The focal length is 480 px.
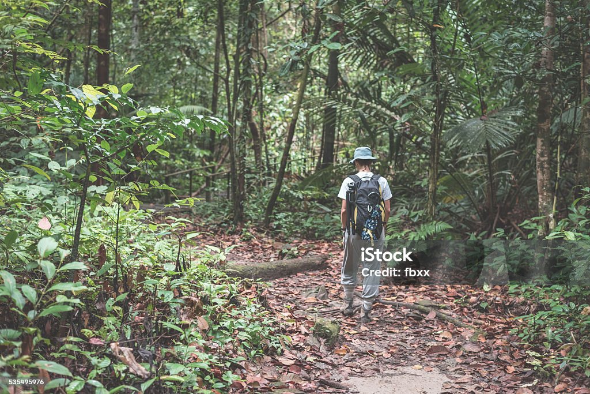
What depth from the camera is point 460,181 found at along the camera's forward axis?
26.0 feet

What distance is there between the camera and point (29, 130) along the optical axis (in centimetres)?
655

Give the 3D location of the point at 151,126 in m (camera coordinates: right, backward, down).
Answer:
(-1.00, -3.32, -0.49)

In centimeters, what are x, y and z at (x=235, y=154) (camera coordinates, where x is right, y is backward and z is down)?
(-117, -952, -84)

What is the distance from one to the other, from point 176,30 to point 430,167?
24.9ft

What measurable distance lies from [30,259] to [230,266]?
7.82ft

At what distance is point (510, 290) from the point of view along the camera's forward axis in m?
5.76

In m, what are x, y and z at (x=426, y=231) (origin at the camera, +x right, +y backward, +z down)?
(1.93, -7.02, 0.51)

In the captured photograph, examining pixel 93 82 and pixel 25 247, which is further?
pixel 93 82

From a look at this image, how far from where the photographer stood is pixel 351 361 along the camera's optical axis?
15.2 ft

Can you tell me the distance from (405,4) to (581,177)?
10.9ft

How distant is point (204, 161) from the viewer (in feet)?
45.6

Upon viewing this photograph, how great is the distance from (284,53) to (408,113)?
731cm

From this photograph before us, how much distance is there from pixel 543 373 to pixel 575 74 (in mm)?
4421

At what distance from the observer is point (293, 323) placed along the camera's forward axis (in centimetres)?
496

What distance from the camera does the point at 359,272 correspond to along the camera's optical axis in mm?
7520

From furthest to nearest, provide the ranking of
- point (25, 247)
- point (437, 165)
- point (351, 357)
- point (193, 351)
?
point (437, 165)
point (351, 357)
point (25, 247)
point (193, 351)

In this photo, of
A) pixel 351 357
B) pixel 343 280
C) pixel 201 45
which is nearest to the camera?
pixel 351 357

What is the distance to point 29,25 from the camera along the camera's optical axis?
4.58m

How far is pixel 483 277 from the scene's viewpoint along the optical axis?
265 inches

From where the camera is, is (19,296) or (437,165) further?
(437,165)

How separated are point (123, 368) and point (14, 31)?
2.69m

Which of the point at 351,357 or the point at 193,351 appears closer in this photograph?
the point at 193,351
